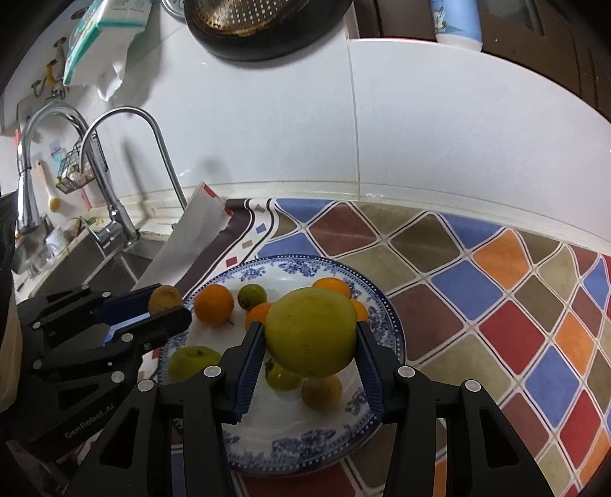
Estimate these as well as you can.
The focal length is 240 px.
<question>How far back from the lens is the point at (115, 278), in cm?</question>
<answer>About 34.7cm from the camera.</answer>
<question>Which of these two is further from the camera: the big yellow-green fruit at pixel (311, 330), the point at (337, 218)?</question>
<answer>The point at (337, 218) is further away.</answer>
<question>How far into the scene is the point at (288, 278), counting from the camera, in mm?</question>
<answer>Around 249mm.</answer>
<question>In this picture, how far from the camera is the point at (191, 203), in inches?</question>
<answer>I'd say 11.4in.</answer>
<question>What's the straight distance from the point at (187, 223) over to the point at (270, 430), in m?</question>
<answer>It comes to 0.270m.</answer>
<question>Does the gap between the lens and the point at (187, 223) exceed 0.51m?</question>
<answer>No</answer>
